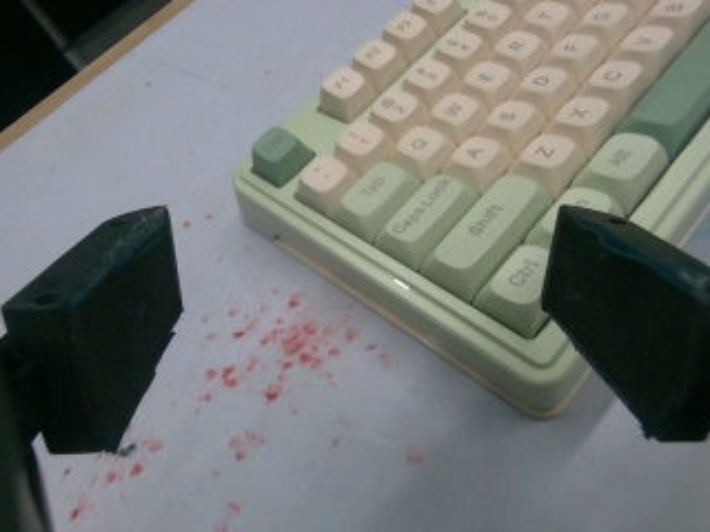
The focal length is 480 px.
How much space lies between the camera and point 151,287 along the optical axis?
3.49 inches

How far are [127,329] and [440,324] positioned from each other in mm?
83

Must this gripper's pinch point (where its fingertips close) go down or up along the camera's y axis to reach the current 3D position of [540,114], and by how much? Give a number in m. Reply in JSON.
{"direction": "up", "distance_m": 0.045}

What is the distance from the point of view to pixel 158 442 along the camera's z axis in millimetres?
163

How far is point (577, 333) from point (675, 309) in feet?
0.076

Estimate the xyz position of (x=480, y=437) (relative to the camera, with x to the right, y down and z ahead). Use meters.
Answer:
(0.034, 0.047, 0.133)

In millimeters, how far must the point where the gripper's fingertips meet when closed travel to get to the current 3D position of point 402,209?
47

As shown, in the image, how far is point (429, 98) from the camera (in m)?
0.175

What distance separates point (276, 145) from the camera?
0.581 feet

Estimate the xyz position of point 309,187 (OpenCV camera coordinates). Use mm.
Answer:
(-16, -27, 163)

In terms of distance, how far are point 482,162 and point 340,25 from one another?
0.633ft

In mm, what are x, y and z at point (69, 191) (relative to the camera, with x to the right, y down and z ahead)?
(-172, -45, 283)

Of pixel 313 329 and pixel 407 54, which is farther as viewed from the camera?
pixel 407 54

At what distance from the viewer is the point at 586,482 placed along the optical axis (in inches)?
4.72

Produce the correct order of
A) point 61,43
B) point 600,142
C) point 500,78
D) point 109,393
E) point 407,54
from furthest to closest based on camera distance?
point 61,43
point 407,54
point 500,78
point 600,142
point 109,393

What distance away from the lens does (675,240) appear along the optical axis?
135 millimetres

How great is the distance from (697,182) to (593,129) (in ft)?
0.102

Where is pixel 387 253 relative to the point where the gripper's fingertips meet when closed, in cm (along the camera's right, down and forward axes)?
(0.9, 0.1, 4.1)

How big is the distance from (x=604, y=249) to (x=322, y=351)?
101mm

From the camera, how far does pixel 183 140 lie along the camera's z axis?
276 millimetres

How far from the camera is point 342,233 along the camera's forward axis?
6.20 inches

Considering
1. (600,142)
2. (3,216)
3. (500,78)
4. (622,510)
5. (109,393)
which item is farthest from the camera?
(3,216)

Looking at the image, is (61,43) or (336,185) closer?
(336,185)

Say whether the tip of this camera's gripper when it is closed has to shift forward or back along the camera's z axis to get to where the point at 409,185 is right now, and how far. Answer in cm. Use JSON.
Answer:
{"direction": "forward", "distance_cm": 4.9}

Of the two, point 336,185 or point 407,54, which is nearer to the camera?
point 336,185

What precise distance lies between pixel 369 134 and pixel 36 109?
1.268 ft

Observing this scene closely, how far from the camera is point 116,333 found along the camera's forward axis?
0.249 feet
